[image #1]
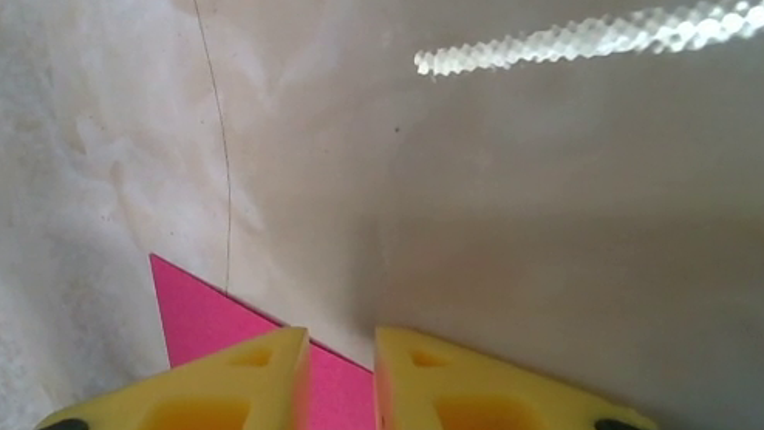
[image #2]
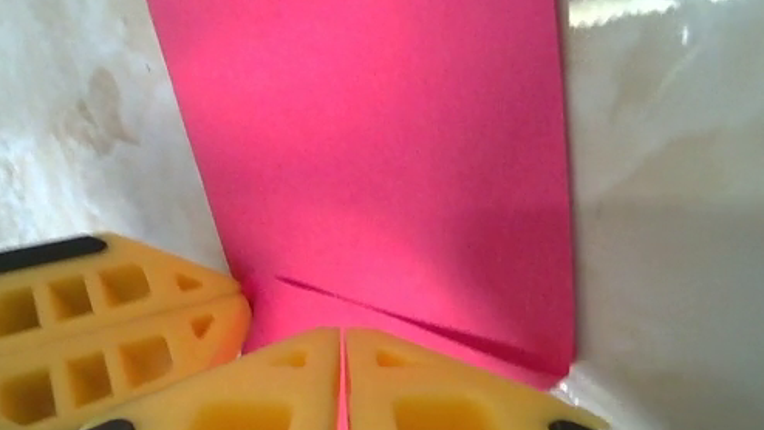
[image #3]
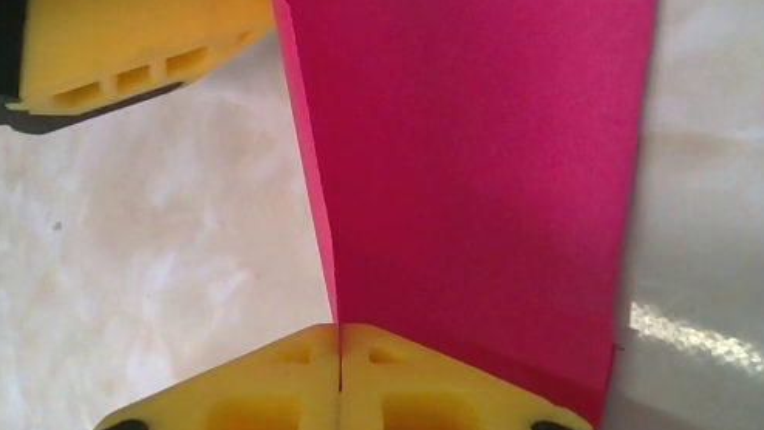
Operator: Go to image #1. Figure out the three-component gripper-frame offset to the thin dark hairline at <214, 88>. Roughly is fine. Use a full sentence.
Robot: My fingers reach the thin dark hairline at <214, 88> once I move 2cm to the left, 3cm up and 3cm forward.
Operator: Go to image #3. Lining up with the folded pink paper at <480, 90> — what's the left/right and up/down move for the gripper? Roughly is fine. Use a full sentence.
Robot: The lateral and vertical move bringing the gripper in line with the folded pink paper at <480, 90> is 3cm to the right and 3cm up.
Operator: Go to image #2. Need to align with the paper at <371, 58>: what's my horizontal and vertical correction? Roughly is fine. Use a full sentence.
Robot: Aligning the claw with the paper at <371, 58> in the end effector's frame takes 0cm to the right and 4cm up.
